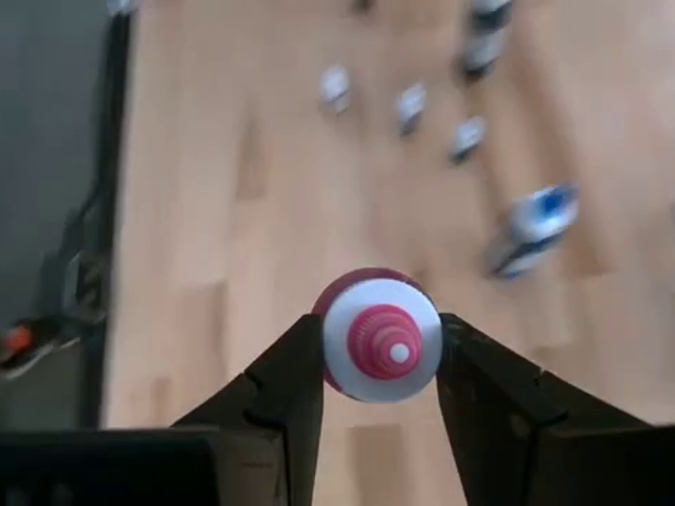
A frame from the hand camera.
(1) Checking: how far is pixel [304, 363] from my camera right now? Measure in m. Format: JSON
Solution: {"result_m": 0.077}
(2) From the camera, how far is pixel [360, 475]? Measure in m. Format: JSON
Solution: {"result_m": 0.320}
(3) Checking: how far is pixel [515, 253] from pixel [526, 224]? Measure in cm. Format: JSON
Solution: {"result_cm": 3.5}
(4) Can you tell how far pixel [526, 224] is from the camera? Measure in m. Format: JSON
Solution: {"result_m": 0.280}
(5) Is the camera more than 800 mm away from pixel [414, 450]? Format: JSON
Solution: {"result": false}
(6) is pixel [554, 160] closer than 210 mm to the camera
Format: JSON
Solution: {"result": false}
